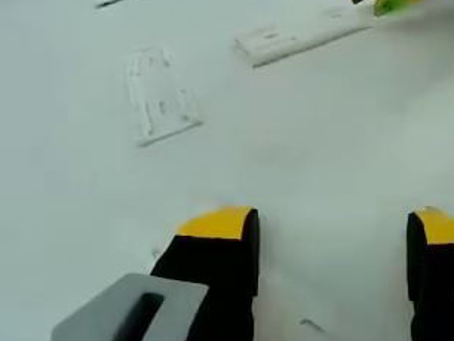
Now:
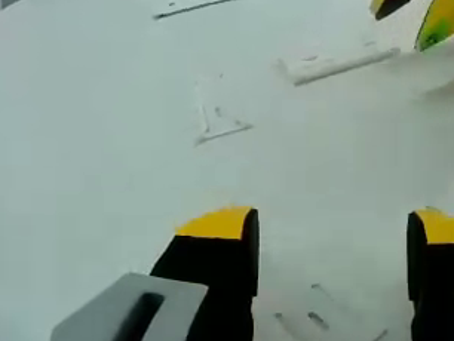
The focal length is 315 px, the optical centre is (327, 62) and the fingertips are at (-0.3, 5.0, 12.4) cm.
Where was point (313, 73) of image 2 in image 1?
[273, 53]
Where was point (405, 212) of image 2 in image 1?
[404, 212]
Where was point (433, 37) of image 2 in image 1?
[388, 5]
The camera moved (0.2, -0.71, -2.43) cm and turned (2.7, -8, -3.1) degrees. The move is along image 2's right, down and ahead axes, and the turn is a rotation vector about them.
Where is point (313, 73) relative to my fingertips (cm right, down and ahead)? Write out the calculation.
Same point in image 1: (273, 53)
Lens distortion: small
With the camera's turn undone = (273, 53) rotated by (-2.7, 8, 3.1) degrees = (318, 66)
Shift in y = 66 - 73 = -7 px, too small to triangulate
Estimated depth ≈ 26.1 cm
Right of the camera = (x - centre x) × depth / focal length = (313 - 327) × 26.1 / 315 = -1.2 cm
Down from the camera = (y - centre y) × depth / focal length = (73 - 62) × 26.1 / 315 = 0.9 cm
From the fingertips = (right, down, depth) - fingertips = (-1.2, 0.9, 26.1) - (-0.3, 5.0, 12.4) = (-0.9, -4.1, 13.7) cm
Would closing now pinch that exact spot? no
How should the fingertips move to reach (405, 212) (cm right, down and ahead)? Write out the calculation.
Same point in image 1: (404, 212)
Lens distortion: too large to triangulate
Estimated depth ≈ 15.1 cm
Right of the camera ≈ 4.2 cm
Down from the camera ≈ 8.0 cm
From the fingertips = (right, down, depth) - fingertips = (4.2, 8.0, 15.1) - (-0.3, 5.0, 12.4) = (4.5, 3.0, 2.7) cm
Would closing now pinch that exact spot? no
